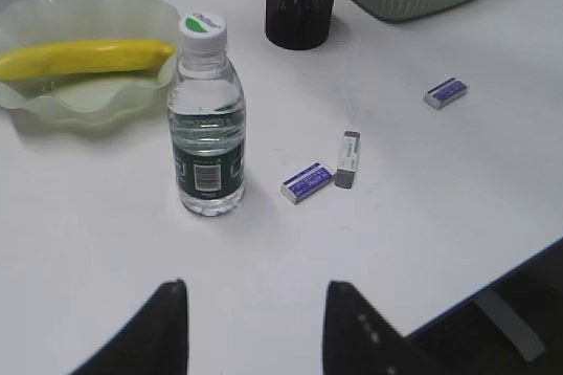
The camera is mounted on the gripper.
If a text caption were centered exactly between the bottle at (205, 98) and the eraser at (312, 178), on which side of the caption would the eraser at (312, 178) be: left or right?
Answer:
right
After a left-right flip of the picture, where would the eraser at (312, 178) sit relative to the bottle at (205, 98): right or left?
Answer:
left
